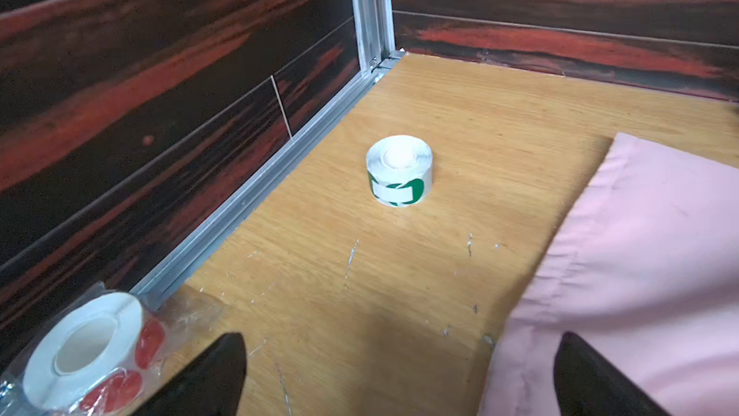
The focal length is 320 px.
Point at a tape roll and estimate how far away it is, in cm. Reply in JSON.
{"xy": [398, 158], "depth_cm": 25.8}
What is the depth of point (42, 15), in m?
0.188
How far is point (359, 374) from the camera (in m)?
0.178
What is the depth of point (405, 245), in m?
0.233
